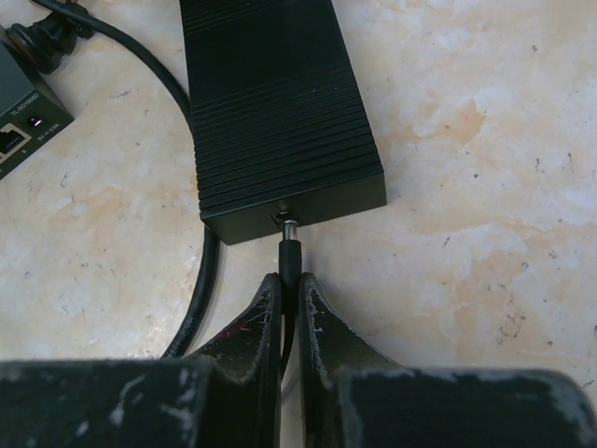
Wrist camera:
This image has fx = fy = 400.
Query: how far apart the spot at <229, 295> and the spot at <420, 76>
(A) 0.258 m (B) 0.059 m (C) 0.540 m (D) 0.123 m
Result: D
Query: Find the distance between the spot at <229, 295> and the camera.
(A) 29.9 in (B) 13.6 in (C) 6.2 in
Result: C
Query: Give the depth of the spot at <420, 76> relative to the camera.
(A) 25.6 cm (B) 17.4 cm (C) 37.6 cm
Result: B
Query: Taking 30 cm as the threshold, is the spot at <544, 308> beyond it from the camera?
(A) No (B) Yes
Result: A
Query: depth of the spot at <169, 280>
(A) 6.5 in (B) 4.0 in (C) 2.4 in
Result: A
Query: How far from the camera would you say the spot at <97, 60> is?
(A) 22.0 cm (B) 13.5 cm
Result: A
